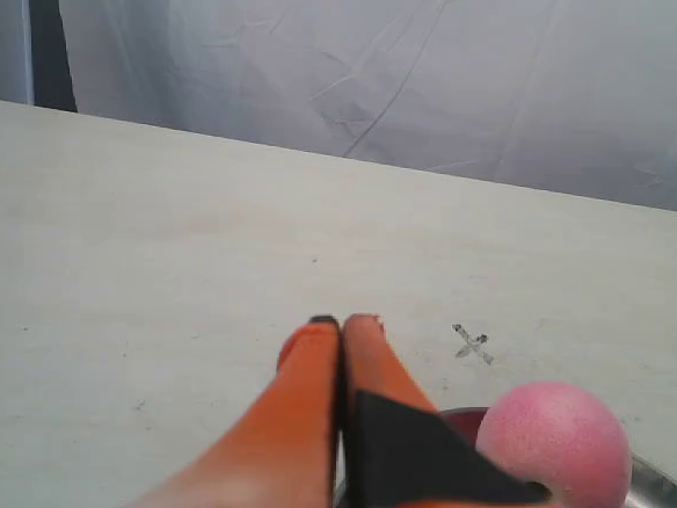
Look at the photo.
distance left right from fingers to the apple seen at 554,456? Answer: right by 104 millimeters
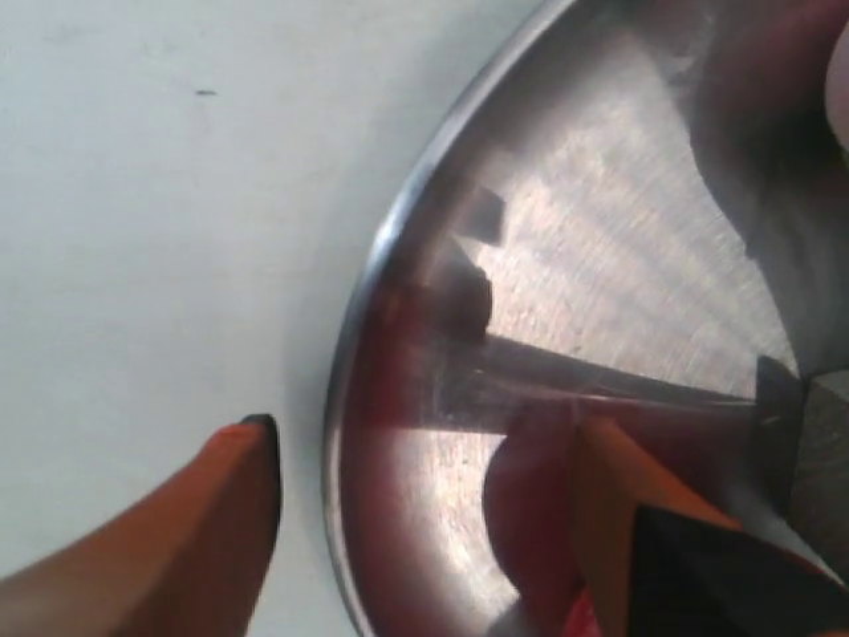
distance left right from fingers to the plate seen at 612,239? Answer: right by 45 millimeters
